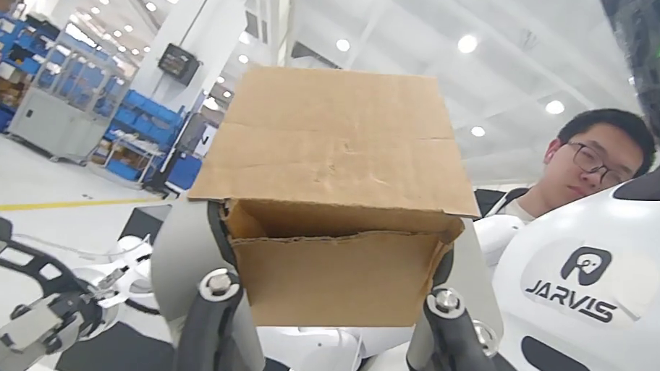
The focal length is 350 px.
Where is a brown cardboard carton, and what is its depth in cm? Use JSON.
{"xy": [340, 176], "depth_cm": 10.5}
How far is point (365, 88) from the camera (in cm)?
13.7
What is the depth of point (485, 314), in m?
0.091
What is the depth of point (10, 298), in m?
1.783
